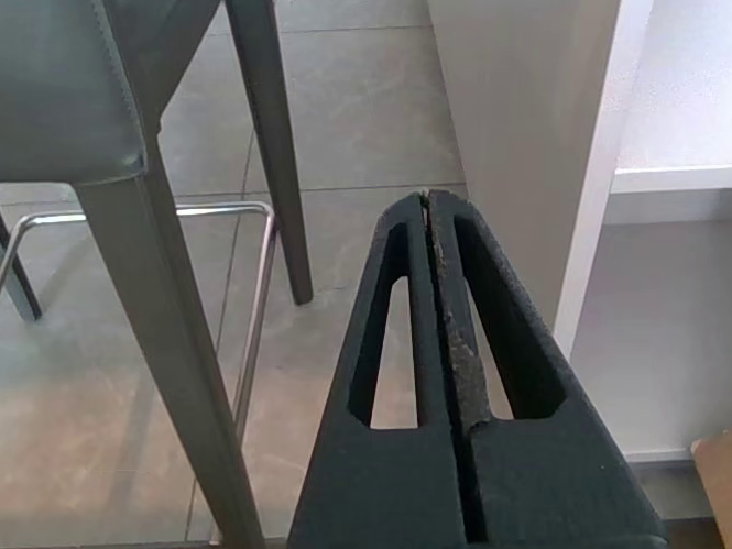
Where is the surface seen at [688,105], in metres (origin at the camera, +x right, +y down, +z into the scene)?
(0.237, -0.124, 0.506)

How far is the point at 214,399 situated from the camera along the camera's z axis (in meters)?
0.505

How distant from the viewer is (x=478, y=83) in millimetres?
892

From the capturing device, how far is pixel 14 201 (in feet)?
4.073

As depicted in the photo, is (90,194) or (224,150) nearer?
(90,194)

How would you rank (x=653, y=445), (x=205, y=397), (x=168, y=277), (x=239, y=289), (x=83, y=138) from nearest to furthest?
(x=83, y=138)
(x=168, y=277)
(x=205, y=397)
(x=653, y=445)
(x=239, y=289)

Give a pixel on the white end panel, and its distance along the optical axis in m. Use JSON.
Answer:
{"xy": [533, 57], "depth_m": 0.578}

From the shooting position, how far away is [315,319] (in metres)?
1.020

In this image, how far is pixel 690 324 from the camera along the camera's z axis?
0.812 metres

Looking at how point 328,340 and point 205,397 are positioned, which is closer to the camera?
point 205,397

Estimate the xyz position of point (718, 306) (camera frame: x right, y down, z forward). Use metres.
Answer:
(0.417, 0.037, 0.829)

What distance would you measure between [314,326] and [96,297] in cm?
33.8

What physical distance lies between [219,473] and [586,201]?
0.339 meters

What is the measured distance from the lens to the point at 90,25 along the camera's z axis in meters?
0.310

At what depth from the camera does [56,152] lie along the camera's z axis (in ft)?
1.143

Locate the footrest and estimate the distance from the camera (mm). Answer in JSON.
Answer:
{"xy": [57, 219], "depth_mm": 986}

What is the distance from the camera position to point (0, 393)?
948 mm

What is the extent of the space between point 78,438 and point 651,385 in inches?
26.77

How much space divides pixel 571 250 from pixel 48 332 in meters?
0.798
